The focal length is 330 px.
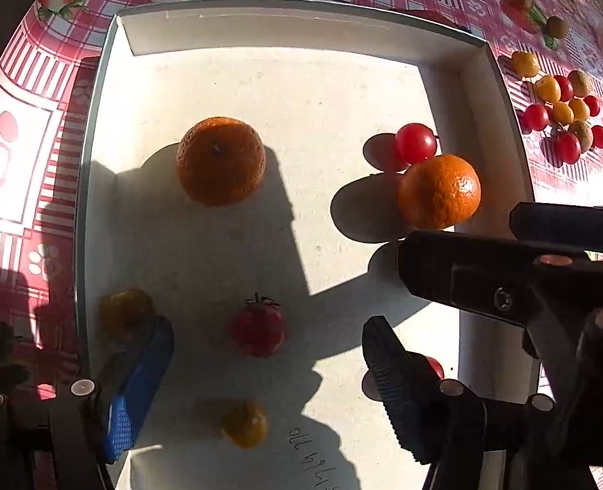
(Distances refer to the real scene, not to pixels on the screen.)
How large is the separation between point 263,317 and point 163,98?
0.120 m

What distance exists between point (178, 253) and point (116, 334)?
0.046 metres

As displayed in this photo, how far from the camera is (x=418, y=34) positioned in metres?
0.154

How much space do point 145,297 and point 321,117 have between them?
0.120 meters

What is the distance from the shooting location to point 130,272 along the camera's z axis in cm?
13.8

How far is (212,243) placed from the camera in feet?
0.478

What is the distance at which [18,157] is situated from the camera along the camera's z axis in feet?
0.389

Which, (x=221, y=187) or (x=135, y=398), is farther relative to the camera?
(x=221, y=187)

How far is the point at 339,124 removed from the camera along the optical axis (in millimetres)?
163

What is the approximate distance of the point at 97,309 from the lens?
0.117 meters

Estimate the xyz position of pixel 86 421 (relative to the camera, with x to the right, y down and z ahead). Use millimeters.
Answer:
(-48, 42, 58)

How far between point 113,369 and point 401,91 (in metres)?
0.191

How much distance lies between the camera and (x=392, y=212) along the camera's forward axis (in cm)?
16.2

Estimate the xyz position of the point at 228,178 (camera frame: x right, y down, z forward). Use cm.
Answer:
(-2.7, -2.5, 12.3)

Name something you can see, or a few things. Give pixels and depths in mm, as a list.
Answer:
- white tray [296, 25]: 148 mm
- red tomato [258, 332]: 134 mm

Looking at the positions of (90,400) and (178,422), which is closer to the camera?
(90,400)

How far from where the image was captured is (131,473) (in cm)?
12.5
